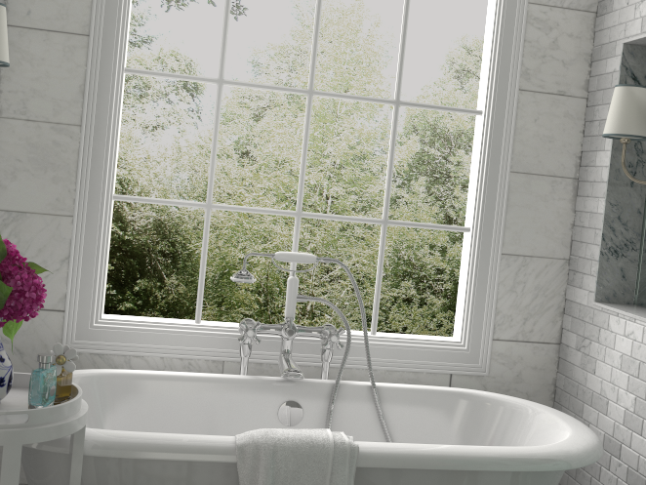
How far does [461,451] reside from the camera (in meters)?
2.73

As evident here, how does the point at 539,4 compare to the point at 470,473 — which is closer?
the point at 470,473

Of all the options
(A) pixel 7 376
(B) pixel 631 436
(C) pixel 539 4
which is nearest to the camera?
(A) pixel 7 376

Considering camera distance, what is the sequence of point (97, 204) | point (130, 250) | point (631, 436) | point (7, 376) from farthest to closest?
point (130, 250) → point (97, 204) → point (631, 436) → point (7, 376)

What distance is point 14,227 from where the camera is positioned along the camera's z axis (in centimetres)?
348

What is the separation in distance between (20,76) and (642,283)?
2.67 meters

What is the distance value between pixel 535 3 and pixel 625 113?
0.74 meters

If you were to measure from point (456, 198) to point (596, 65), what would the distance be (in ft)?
17.4

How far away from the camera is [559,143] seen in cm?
383

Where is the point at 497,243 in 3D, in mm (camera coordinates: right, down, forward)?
(773, 4, 3816)

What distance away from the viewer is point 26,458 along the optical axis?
273 centimetres

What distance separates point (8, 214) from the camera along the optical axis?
3.47 meters

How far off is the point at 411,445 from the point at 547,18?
2062mm

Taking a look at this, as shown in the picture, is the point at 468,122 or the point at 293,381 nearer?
the point at 293,381

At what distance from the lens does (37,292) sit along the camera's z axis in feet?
7.70

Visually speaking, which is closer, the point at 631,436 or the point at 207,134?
the point at 631,436

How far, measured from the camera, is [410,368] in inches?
150

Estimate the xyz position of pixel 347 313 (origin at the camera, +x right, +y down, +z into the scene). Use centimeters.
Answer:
(26, 74, 899)

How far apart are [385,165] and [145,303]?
2795mm

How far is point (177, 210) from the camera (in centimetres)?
862

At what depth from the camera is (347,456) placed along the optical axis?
2608mm

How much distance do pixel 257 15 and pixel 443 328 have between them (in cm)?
377

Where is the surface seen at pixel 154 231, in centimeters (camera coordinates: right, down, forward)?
(-166, -11, 860)
